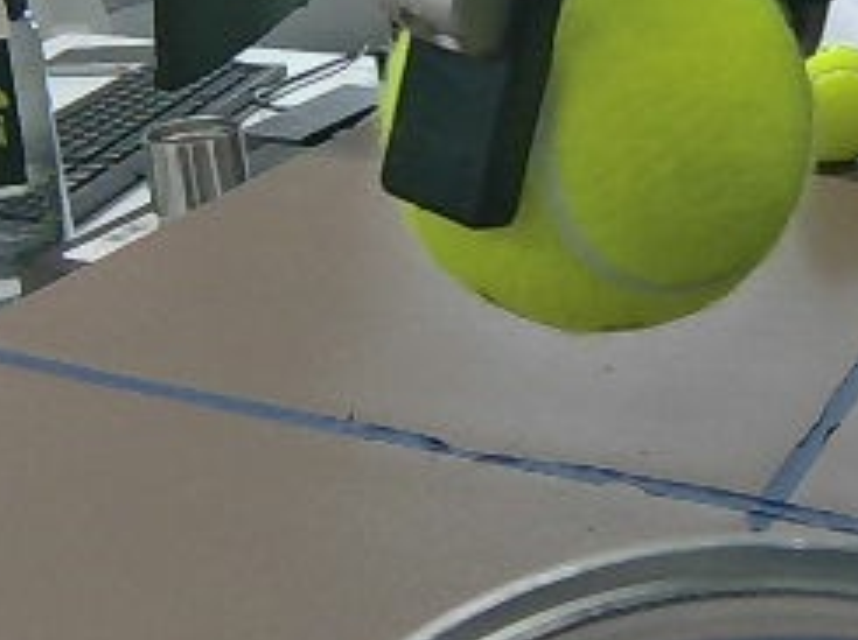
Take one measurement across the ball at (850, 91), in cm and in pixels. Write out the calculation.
Real size ≈ 6.4 cm
Endpoints: (850, 47), (850, 162)
Apparent size = 162 - 47 = 115 px
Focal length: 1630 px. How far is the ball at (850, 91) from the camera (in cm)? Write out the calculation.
Distance = focal length · real size / apparent size = 1630 · 6.4 / 115 = 90.7 cm
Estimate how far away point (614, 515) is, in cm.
56.8
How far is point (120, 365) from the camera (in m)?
0.705
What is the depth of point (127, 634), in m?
0.514
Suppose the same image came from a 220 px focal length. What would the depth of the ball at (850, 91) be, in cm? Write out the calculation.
Distance = focal length · real size / apparent size = 220 · 6.4 / 115 = 12.2 cm
